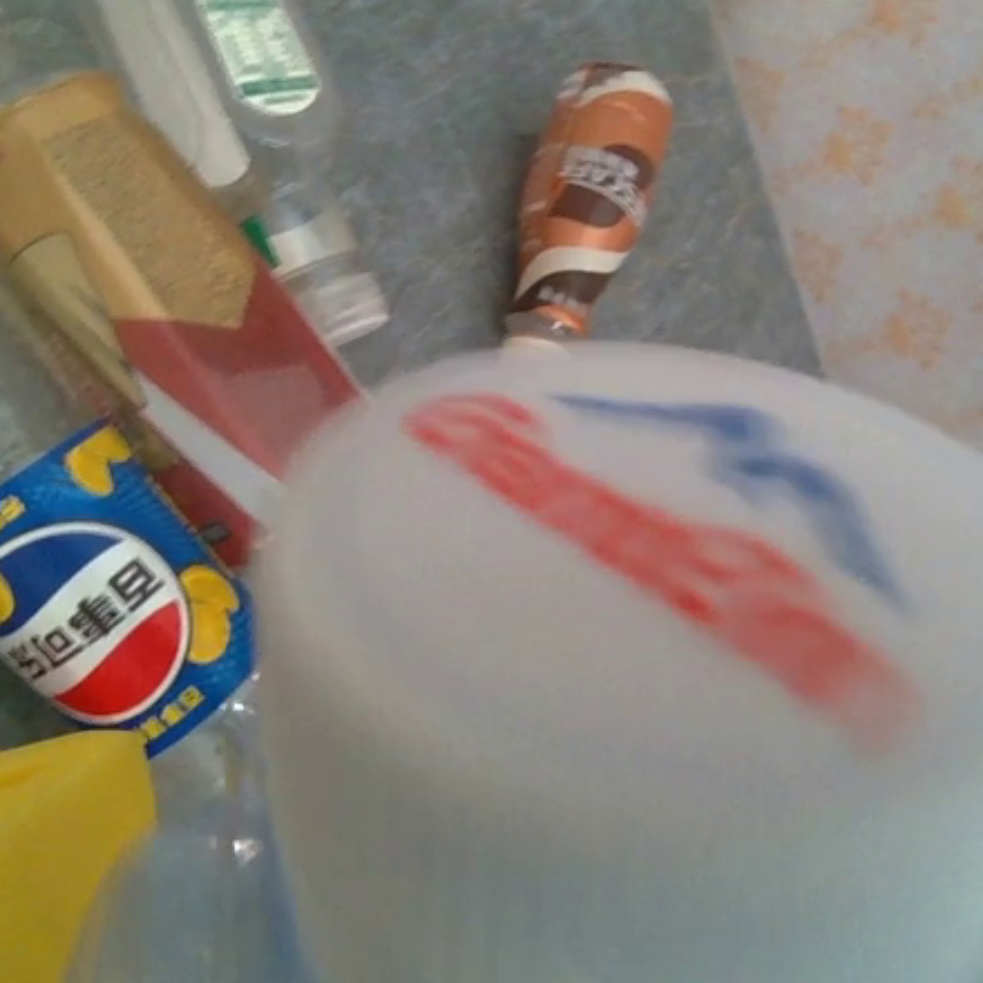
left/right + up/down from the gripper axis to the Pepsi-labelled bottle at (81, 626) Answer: Left: 4.5 inches, down: 2.4 inches.
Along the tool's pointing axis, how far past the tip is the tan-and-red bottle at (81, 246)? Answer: Approx. 6.2 inches.
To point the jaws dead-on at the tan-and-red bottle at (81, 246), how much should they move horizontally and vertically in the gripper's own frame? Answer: Left: 4.8 inches, up: 0.8 inches.
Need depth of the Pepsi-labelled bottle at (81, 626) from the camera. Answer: Approx. 8.4 inches.
